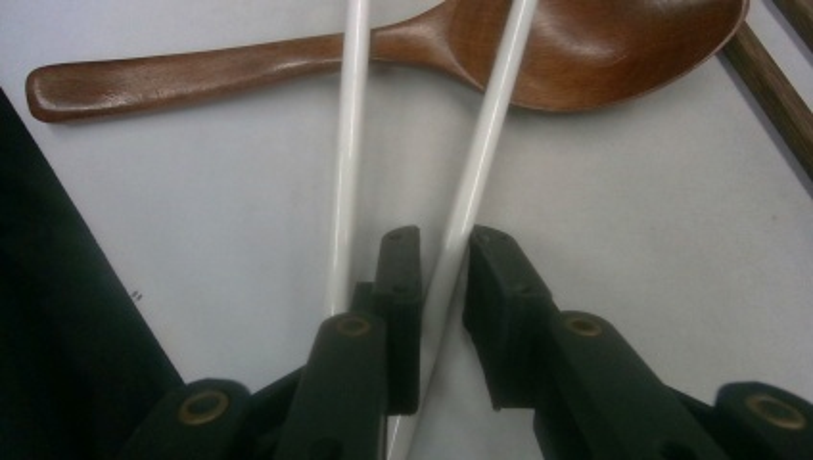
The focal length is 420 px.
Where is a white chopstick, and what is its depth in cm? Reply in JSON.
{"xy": [518, 25], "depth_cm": 9.7}
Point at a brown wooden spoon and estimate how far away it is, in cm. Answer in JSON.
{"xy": [610, 46], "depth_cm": 9.5}
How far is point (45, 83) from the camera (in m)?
0.115
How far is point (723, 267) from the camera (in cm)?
10.7
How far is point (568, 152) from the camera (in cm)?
11.1
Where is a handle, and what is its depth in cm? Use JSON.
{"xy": [83, 91], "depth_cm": 11.5}
